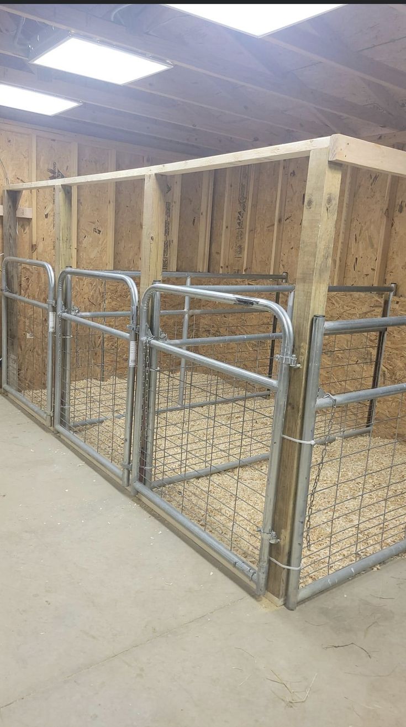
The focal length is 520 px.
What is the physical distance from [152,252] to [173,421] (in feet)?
6.10

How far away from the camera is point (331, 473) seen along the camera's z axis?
3490 millimetres

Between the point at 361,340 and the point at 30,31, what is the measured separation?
3.14 m

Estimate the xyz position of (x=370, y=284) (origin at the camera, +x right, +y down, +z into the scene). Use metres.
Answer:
(1.38, -0.65, 4.24)

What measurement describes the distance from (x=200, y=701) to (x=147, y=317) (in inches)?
70.4

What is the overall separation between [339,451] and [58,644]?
261 cm

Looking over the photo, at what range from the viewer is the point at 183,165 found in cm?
249

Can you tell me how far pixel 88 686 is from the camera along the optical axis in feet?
5.44

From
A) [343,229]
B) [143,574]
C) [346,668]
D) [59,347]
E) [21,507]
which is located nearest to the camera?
[346,668]

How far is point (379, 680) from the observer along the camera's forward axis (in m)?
1.77

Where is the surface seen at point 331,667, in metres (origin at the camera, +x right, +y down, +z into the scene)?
(0.45, 1.06, 1.81)

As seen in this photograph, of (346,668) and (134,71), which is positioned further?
(134,71)

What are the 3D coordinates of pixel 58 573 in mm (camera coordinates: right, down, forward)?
(-622, 904, 2230)

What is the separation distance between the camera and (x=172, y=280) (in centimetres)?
566

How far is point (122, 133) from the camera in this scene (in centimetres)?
484

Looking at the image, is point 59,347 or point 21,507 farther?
point 59,347

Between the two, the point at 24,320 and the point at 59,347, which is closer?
the point at 59,347

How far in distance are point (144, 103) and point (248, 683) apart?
12.3ft

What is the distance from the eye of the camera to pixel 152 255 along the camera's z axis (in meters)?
2.83

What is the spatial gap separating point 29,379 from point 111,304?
1.12 meters

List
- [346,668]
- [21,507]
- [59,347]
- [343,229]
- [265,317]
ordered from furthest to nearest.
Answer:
[265,317]
[343,229]
[59,347]
[21,507]
[346,668]

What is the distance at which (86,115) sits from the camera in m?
4.21

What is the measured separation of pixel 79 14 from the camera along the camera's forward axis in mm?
2418
